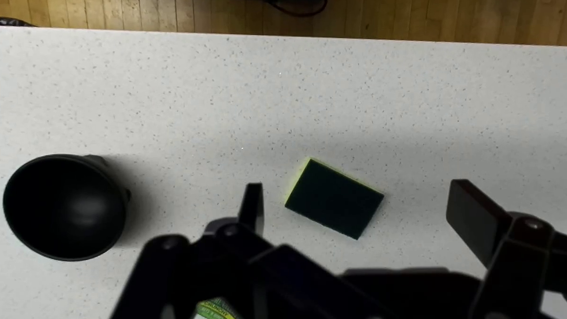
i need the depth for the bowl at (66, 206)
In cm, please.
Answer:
42.3 cm
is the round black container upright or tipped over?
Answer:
It's upright, with its open top facing the camera.
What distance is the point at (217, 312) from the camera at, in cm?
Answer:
46.3 cm
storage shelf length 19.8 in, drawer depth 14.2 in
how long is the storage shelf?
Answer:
19.8 in
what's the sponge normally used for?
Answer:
It's used for scrubbing and wiping dishes or surfaces.
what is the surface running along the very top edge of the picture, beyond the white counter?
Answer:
It's a wooden plank floor.
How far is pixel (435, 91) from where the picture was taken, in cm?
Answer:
42.3 cm
